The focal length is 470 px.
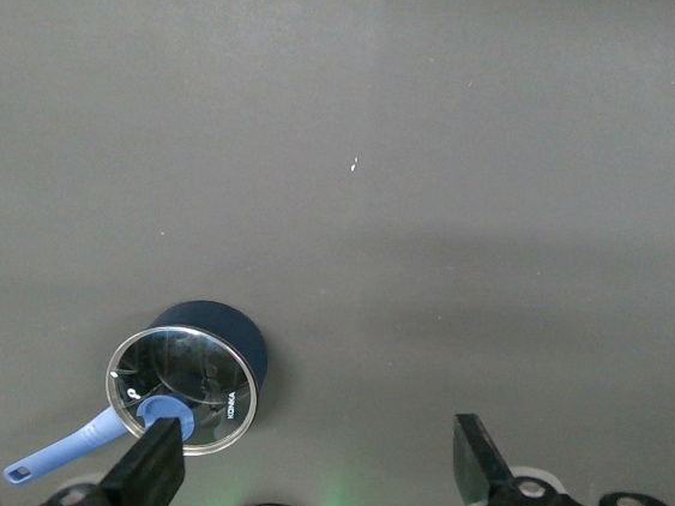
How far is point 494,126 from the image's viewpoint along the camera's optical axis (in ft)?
1.649

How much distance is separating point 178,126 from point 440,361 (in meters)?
0.423

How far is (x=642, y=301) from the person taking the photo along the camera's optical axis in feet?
1.815

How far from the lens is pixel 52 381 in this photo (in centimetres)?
62.8

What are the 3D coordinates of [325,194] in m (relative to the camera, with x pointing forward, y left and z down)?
(0.535, 0.013, -0.066)

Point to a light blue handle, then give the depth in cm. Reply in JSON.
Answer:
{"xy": [67, 450], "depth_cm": 47.8}

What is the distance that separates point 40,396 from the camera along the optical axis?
63.6 centimetres

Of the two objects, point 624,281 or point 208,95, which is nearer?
point 208,95

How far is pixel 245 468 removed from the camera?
655mm

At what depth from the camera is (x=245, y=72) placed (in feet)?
1.641

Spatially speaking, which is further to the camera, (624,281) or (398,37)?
(624,281)

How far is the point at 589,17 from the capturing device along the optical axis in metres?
0.467

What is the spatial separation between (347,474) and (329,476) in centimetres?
2.6

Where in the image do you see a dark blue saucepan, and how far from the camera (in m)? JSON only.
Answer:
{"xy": [208, 349], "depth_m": 0.503}

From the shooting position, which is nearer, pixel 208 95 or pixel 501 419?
pixel 208 95

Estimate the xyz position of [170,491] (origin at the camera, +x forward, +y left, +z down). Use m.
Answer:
(0.141, 0.051, 0.073)

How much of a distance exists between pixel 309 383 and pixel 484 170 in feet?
1.131

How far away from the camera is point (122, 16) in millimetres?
491

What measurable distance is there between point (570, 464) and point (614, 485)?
7.6 centimetres
